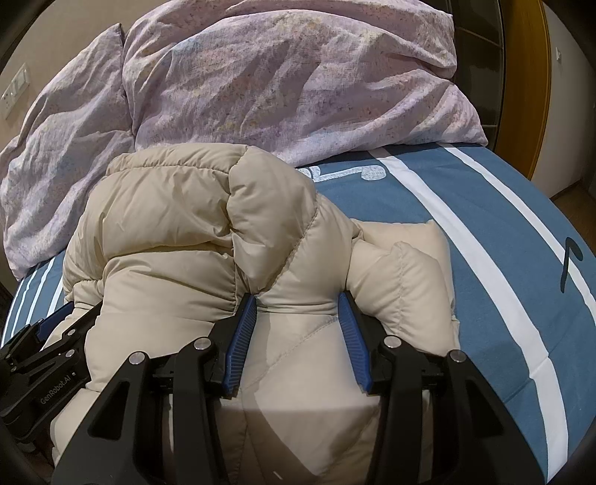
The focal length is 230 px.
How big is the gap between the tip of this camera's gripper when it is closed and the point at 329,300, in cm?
3.0

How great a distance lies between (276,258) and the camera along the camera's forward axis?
0.325ft

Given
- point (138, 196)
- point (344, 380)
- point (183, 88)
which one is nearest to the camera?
point (344, 380)

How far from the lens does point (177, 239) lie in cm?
9.5

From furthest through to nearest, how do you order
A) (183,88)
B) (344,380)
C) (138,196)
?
(183,88) > (138,196) > (344,380)

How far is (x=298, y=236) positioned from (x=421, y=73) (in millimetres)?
283

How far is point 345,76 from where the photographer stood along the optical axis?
0.630 ft

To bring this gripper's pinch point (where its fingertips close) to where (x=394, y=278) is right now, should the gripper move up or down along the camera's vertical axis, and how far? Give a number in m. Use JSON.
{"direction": "up", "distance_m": 0.022}

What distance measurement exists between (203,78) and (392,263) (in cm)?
26.9

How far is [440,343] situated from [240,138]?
0.875 feet

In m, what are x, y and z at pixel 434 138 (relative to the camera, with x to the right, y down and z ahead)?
(0.184, -0.139, 0.247)

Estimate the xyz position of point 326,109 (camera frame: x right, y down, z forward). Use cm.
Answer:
(3.1, -14.6, 22.2)

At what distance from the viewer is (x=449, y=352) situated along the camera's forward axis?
6.0cm

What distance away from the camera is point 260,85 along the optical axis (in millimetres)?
206

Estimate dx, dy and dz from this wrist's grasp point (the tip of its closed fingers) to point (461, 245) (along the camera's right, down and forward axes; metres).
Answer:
(0.132, -0.034, 0.023)

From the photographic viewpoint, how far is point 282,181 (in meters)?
0.10

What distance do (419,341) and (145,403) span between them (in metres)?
0.10

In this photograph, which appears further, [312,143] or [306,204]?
[312,143]

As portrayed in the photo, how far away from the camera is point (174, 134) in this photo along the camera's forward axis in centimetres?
24.1

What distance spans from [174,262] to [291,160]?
0.647 ft

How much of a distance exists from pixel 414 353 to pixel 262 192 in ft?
0.28

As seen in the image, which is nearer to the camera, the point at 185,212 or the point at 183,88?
the point at 185,212

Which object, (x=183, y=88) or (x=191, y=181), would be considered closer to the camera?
(x=191, y=181)

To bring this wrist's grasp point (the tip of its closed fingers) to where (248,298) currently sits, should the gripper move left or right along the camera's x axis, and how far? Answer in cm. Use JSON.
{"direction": "left", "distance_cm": 2.4}

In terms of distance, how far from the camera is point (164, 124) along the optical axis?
23.2cm

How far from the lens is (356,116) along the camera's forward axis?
0.741 feet

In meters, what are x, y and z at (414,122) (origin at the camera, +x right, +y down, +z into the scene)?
(0.142, -0.146, 0.226)
